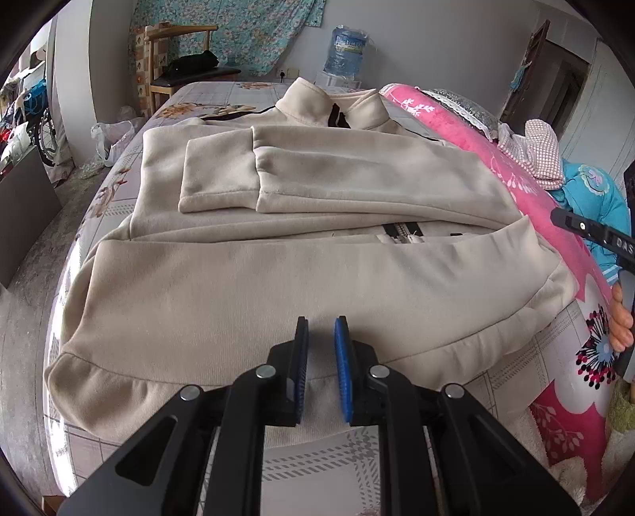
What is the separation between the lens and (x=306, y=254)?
0.515ft

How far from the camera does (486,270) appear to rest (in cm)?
18.7

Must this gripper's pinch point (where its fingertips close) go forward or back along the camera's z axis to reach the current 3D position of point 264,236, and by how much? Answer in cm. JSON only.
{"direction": "forward", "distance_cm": 3.7}

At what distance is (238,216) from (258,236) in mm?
23

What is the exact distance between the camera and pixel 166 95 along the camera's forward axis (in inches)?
41.49

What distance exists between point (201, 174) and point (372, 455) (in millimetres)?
235

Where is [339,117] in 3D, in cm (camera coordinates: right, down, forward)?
(3.4, -23.3, 32.7)

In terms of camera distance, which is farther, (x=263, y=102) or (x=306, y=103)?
(x=263, y=102)

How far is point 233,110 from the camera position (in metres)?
0.334

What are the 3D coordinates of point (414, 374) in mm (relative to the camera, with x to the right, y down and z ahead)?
(55, 61, 121)

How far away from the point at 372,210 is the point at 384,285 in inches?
2.72

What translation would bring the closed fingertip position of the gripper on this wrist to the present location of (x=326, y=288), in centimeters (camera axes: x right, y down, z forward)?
(0.5, -2.2, 1.5)

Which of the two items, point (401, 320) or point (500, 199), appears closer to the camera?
point (401, 320)

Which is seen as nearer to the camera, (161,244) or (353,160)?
(161,244)

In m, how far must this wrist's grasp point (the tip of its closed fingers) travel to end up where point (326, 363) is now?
0.020

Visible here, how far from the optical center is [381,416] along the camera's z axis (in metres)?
0.065

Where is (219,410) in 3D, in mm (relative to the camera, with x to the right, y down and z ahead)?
(-33, 48, 66)

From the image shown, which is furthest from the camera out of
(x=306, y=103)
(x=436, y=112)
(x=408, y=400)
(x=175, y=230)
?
(x=436, y=112)

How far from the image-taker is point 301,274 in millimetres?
148

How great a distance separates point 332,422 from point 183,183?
0.195 meters

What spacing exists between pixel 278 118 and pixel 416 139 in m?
0.202

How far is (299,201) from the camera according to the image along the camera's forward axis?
0.177 meters

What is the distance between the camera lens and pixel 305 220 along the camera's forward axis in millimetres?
176

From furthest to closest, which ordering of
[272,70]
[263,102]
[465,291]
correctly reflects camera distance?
[272,70]
[263,102]
[465,291]

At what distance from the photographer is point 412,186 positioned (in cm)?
24.1

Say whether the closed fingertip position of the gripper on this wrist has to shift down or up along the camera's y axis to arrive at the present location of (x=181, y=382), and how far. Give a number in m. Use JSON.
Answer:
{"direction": "down", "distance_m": 0.021}

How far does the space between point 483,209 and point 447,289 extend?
0.462 feet
